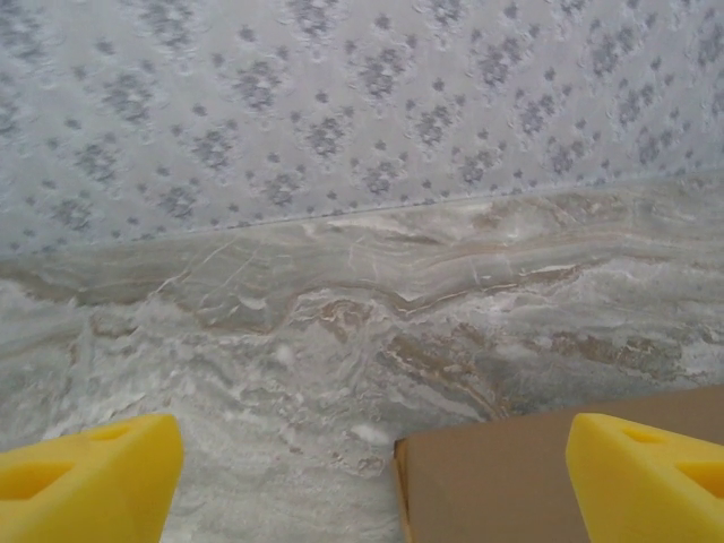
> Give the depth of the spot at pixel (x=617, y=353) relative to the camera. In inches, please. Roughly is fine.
Roughly 16 in.
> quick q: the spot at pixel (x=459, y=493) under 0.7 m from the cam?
Yes.
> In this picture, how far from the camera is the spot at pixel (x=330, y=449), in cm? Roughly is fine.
About 37 cm from the camera.
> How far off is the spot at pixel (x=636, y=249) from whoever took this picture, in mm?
It's roughly 494 mm from the lens.
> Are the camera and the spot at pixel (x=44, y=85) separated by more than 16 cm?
Yes.
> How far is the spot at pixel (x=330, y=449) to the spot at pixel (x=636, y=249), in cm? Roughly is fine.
I'd say 40 cm.
